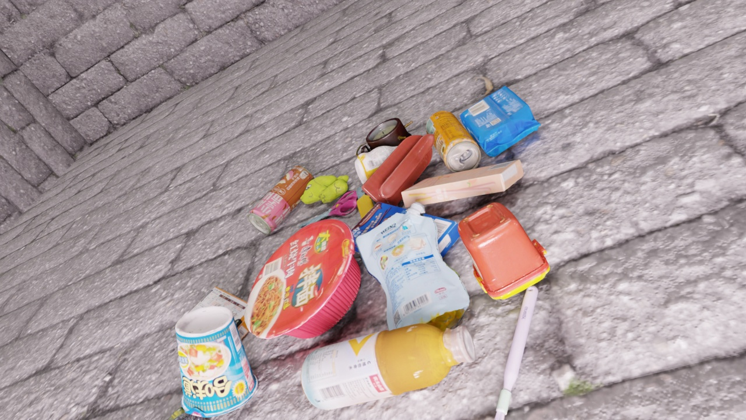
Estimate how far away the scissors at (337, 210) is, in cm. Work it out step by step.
Edge pixels: (300, 227), (354, 190)
Physical size across the line of sight ≈ 11.9 cm
Size in pixels = sqrt((354 - 300)^2 + (227 - 190)^2) = 65 px
Focal length ≈ 530 px
Distance = focal length * physical size / size in pixels = 530 * 11.9 / 65 = 97.0 cm
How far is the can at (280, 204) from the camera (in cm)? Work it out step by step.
Edge pixels: (308, 171), (254, 227)
Physical size across the line of sight ≈ 15.2 cm
Size in pixels = sqrt((308 - 254)^2 + (227 - 171)^2) = 78 px
Distance = focal length * physical size / size in pixels = 530 * 15.2 / 78 = 103.3 cm
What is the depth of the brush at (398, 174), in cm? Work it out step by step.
Edge pixels: (432, 134), (373, 200)
Physical size across the line of sight ≈ 14.4 cm
Size in pixels = sqrt((432 - 373)^2 + (200 - 134)^2) = 89 px
Distance = focal length * physical size / size in pixels = 530 * 14.4 / 89 = 85.8 cm
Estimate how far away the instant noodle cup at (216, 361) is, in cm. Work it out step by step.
Edge pixels: (216, 306), (216, 416)
Physical size across the line of sight ≈ 13.9 cm
Size in pixels = 416 - 306 = 110 px
Distance = focal length * physical size / size in pixels = 530 * 13.9 / 110 = 67.0 cm
